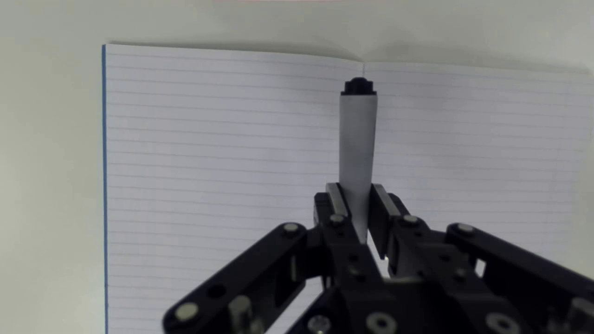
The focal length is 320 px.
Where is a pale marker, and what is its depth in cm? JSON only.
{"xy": [357, 136], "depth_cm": 14.8}
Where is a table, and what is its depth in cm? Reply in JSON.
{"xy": [51, 186], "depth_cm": 21.7}
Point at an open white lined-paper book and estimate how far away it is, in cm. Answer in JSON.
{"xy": [208, 162], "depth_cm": 22.0}
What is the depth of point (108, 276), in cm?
22.6
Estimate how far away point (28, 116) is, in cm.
21.1
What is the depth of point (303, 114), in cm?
22.0
